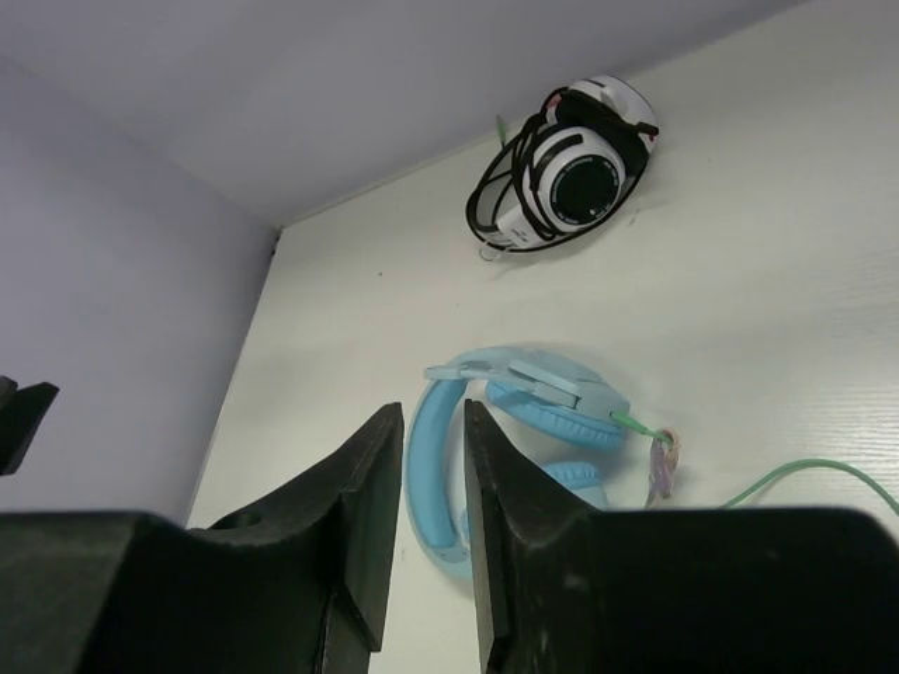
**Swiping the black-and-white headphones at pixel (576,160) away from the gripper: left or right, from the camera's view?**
right

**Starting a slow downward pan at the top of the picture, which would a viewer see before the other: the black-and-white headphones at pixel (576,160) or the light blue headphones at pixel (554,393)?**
the black-and-white headphones

